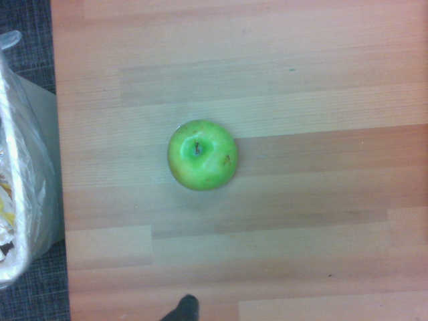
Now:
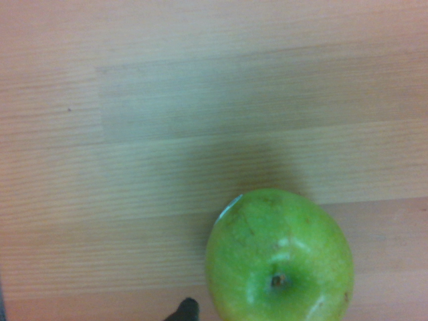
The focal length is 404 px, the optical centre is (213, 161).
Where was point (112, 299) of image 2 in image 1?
[121, 190]
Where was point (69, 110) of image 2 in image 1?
[104, 90]
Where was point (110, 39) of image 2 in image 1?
[126, 55]
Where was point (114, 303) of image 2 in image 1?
[122, 192]
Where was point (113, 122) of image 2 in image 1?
[126, 96]
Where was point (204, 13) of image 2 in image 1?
[172, 44]
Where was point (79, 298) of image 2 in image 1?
[104, 189]
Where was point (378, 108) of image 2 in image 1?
[258, 89]
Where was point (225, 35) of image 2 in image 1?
[182, 54]
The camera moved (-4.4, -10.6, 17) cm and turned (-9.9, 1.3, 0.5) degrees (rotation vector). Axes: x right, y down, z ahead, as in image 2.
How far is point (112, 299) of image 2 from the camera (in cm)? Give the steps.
Same point in image 1: (121, 190)
Lens distortion: small
With the camera's turn undone = (121, 190) rotated by (9.9, -1.3, -0.5) degrees = (111, 121)
Disparity in y = 121 − 299 = -178 px
Pixels from centre = 121 − 161 = -40 px
Depth = (focal length × move down − pixels from centre × move ahead) / disparity = (404 × (-10.6) − (-40) × 17) / (-178) = (-4282.4 − (-680)) / (-178) = -3602.4 / (-178) = 20.2 cm
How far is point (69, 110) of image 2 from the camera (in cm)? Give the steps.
Same point in image 1: (104, 90)
Lens distortion: small
With the camera's turn undone = (104, 90) rotated by (9.9, -1.3, -0.5) degrees = (88, 15)
Disparity in y = 15 − 110 = -95 px
Pixels from centre = 15 − 161 = -146 px
Depth = (focal length × move down − pixels from centre × move ahead) / disparity = (404 × (-10.6) − (-146) × 17) / (-95) = (-4282.4 − (-2482)) / (-95) = -1800.4 / (-95) = 19.0 cm
